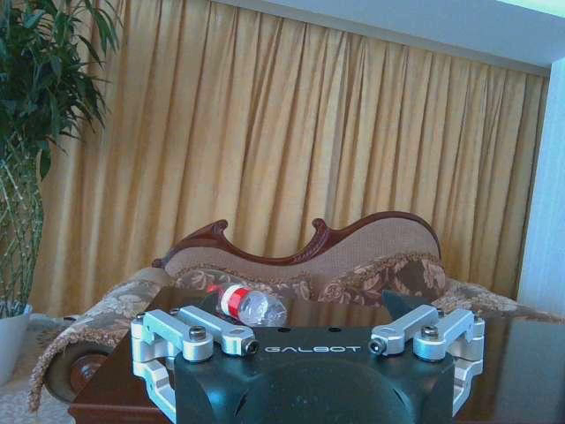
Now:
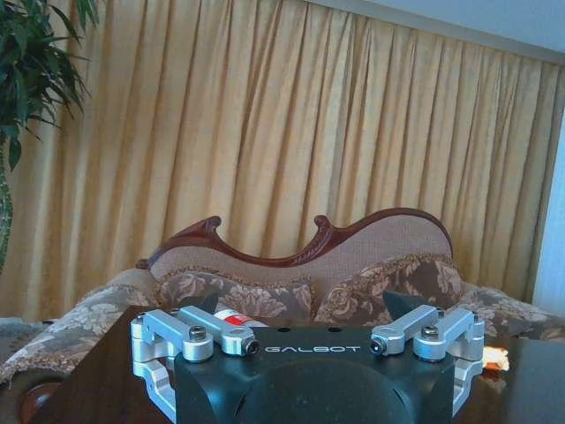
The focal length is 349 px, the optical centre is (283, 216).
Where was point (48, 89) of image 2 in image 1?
[73, 107]
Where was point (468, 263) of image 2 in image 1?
[458, 263]
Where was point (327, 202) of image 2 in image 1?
[324, 206]
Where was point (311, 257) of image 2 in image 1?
[309, 256]
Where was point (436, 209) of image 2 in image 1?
[427, 213]
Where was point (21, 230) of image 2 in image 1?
[46, 234]
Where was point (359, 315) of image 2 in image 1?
[352, 308]
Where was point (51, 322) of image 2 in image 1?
[72, 317]
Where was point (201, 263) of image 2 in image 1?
[210, 262]
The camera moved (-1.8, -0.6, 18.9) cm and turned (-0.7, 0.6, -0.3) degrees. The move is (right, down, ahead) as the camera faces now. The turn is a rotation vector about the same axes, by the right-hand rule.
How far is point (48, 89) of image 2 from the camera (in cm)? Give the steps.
Same point in image 1: (73, 107)
Lens distortion: small
With the camera's turn undone = (73, 107) rotated by (0.7, -0.6, 0.3) degrees = (68, 100)
Parallax in x = 68 - 48 = 20 px
Pixels from centre = 68 - 283 = -215 px
Depth = (focal length * move right - pixels from centre * move ahead) / parallax = (349 * (-1.8) - (-215) * 18.9) / 20 = (-628.2 - (-4063.5)) / 20 = 3435.3 / 20 = 171.8 cm
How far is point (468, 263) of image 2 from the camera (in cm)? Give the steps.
Same point in image 1: (458, 263)
Lens distortion: small
With the camera's turn undone = (458, 263) rotated by (0.7, -0.6, 0.3) degrees = (453, 259)
Parallax in x = 453 - 468 = -15 px
Pixels from centre = 453 - 283 = 170 px
Depth = (focal length * move right - pixels from centre * move ahead) / parallax = (349 * (-1.8) - 170 * 18.9) / (-15) = (-628.2 - 3213) / (-15) = -3841.2 / (-15) = 256.1 cm
